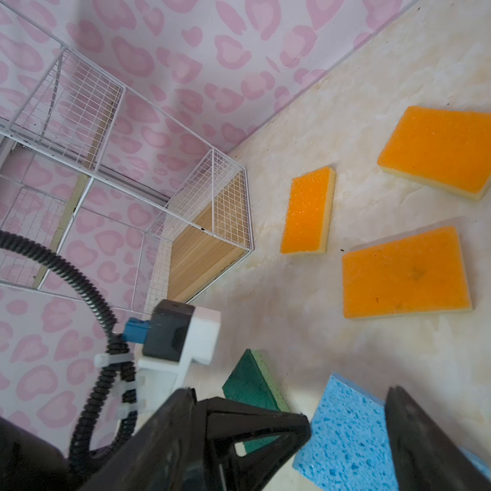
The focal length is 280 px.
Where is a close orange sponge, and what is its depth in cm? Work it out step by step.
Pixel: (306, 232)
Endpoints: (302, 252), (314, 171)
Span in pixels = √((314 − 302)² + (252 − 171)²) = 82 px
True span ≈ 11.3 cm
Distance from the camera = focal length × true span / span in pixels = 280 × 11.3 / 82 = 38.6 cm
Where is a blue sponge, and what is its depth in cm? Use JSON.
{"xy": [344, 459], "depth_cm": 20.6}
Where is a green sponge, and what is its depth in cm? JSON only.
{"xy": [248, 387], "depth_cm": 35.9}
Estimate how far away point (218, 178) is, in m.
0.66
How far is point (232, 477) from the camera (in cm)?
18.9
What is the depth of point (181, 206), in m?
0.79
